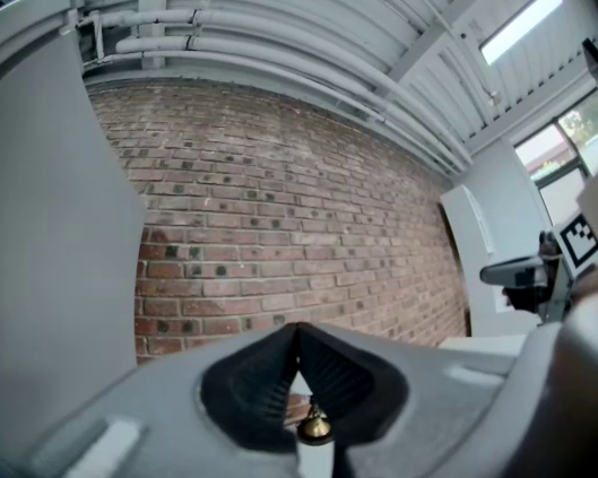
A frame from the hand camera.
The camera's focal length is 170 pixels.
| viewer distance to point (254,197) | 64 cm |
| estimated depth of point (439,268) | 108 cm |
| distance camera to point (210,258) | 51 cm |
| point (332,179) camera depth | 86 cm |
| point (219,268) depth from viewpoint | 51 cm |
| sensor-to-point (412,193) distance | 122 cm |
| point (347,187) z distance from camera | 89 cm |
